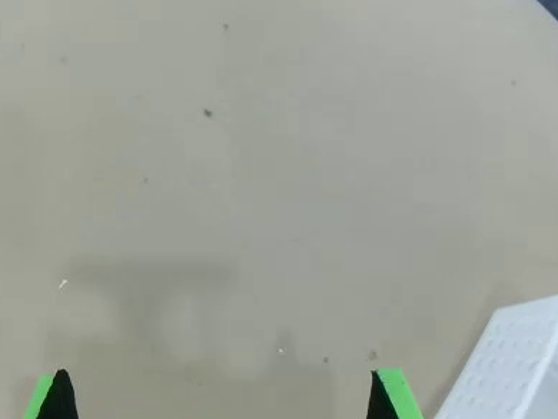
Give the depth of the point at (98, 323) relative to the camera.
9.0 inches
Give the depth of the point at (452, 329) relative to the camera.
11.0 inches
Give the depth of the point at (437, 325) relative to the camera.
10.9 inches
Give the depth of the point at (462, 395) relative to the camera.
10.1 inches
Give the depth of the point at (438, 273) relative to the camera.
11.1 inches
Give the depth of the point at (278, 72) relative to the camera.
11.0 inches
